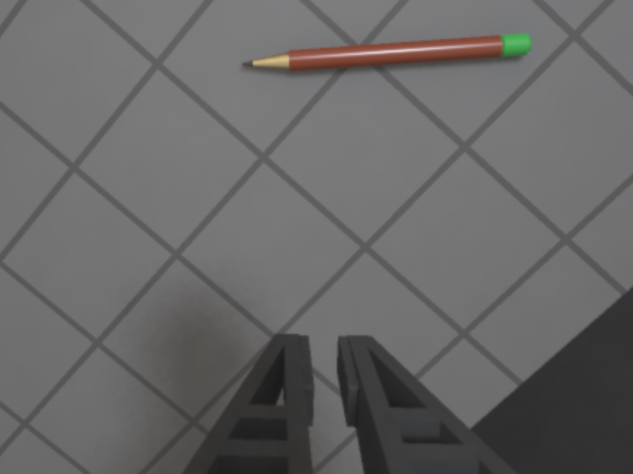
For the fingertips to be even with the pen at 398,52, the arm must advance 115 mm.
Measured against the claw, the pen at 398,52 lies right.
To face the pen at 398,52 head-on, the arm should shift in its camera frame up.
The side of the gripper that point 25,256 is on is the left.
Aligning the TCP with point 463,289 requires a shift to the right.
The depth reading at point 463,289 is 233 mm.
